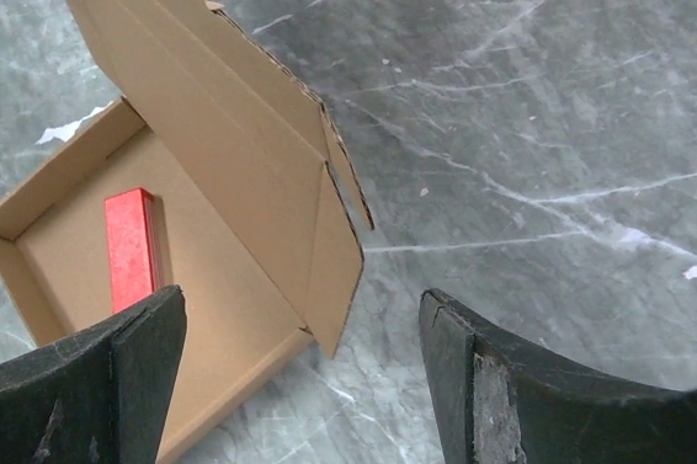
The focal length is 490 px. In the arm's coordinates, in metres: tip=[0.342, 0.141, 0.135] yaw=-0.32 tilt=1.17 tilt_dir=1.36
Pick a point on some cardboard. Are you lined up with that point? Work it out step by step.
Cardboard: pixel (235, 150)
Going straight down, the gripper lands at: (336, 308)
Gap right in the picture ≈ -0.034 m
Gap up in the picture ≈ 0.058 m
Picture right, in the arm's axes = (cos(yaw), sin(yaw)) = (cos(-0.32), sin(-0.32)) = (0.949, -0.315)
Picture up, in the arm's axes = (-sin(yaw), cos(yaw)) = (0.315, 0.949)
Move = gap right * picture right + gap up * picture up = -0.034 * (0.949, -0.315) + 0.058 * (0.315, 0.949) = (-0.014, 0.066) m
Goal = tip + move = (0.342, 0.141) + (-0.014, 0.066) = (0.328, 0.207) m
Distance to move = sqrt((-0.014)^2 + 0.066^2) = 0.067 m
Lined up (within 0.02 m)? 0.067 >= 0.02, so no
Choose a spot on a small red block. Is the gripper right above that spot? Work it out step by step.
Small red block: pixel (129, 211)
Going straight down, the gripper lands at: (336, 308)
Gap right in the picture ≈ -0.151 m
Gap up in the picture ≈ 0.076 m
Picture right, in the arm's axes = (cos(yaw), sin(yaw)) = (cos(-0.32), sin(-0.32)) = (0.949, -0.315)
Picture up, in the arm's axes = (-sin(yaw), cos(yaw)) = (0.315, 0.949)
Move = gap right * picture right + gap up * picture up = -0.151 * (0.949, -0.315) + 0.076 * (0.315, 0.949) = (-0.119, 0.120) m
Goal = tip + move = (0.342, 0.141) + (-0.119, 0.120) = (0.223, 0.261) m
Distance to move = sqrt((-0.119)^2 + 0.120^2) = 0.169 m
Lined up (within 0.02 m)? 0.169 >= 0.02, so no
